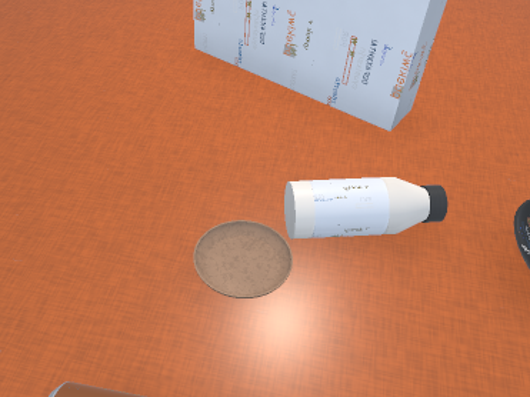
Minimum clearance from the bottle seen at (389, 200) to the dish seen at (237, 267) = 0.5cm
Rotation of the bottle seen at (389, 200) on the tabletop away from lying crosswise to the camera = 8°
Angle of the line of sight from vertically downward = 46°
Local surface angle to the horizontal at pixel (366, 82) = 90°
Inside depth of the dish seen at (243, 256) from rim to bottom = 0.9cm
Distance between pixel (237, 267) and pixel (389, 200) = 12.6cm
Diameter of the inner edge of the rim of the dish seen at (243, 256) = 7.3cm
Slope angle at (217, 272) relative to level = 1°
